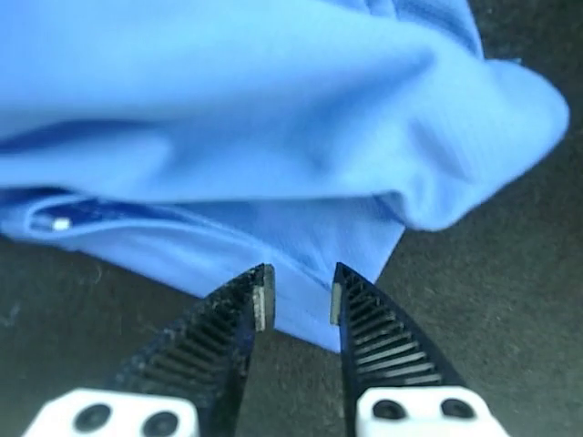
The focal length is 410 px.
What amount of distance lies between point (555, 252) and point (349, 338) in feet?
0.294

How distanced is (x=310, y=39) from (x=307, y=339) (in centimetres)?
10.2

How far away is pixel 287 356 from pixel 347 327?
0.071 m

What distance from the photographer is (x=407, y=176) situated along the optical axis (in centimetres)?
12.0

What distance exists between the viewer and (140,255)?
139 mm

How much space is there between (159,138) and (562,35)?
0.118m

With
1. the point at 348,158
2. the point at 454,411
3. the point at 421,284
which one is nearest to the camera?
the point at 454,411

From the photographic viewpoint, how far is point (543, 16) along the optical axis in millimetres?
112

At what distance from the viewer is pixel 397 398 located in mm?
78

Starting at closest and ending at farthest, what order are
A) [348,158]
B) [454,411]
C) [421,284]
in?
[454,411] → [348,158] → [421,284]

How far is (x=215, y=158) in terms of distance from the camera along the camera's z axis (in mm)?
126

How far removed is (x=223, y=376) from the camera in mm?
88

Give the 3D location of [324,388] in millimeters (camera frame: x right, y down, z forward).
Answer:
(16, 72, 169)

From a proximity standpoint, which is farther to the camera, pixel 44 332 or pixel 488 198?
pixel 44 332

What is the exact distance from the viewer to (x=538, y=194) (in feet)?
0.438

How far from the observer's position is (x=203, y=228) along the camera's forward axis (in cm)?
13.3

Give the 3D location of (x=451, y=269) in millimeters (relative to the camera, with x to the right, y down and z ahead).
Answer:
(58, 21, 146)

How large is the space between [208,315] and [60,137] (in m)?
0.072

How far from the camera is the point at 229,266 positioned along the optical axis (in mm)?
138

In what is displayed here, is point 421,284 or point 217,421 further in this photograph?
point 421,284

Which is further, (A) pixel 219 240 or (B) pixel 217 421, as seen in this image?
(A) pixel 219 240

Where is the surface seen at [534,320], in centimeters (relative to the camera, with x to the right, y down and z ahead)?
(9.1, 4.0, 15.3)
